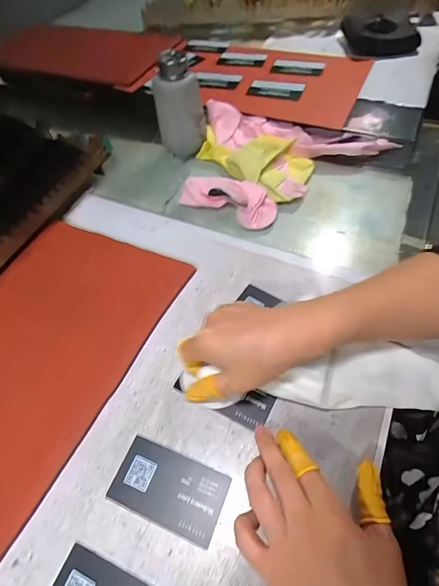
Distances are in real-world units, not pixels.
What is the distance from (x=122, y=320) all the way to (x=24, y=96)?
60.9 centimetres

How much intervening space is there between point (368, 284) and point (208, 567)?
0.788 feet

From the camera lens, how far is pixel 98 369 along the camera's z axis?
39.7 cm

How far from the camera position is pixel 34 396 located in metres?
0.373

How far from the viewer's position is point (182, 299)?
37.9cm

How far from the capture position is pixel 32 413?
36.6 cm

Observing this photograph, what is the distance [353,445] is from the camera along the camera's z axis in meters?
0.282

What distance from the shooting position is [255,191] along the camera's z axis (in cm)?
43.5

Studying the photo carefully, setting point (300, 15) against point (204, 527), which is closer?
point (204, 527)

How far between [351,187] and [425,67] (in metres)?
0.324

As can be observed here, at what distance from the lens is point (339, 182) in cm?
47.8

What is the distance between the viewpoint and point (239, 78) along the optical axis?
615mm

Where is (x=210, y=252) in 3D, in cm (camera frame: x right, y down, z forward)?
(-1.0, -4.8, 41.4)

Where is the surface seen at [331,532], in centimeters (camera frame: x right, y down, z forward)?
(6.8, 14.5, 21.3)

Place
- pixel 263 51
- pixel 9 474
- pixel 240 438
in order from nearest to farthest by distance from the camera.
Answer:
pixel 240 438
pixel 9 474
pixel 263 51

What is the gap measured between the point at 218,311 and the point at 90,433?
0.154 m

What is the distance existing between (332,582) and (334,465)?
0.084 meters

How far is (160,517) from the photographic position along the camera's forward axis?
26.4 centimetres

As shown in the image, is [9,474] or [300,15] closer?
[9,474]

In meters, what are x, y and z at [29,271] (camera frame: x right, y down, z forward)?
(-0.214, -0.024, 0.396)

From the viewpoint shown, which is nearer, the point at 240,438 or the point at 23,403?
the point at 240,438

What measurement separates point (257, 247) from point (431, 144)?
0.317 m

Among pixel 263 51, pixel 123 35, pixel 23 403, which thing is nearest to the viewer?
pixel 23 403
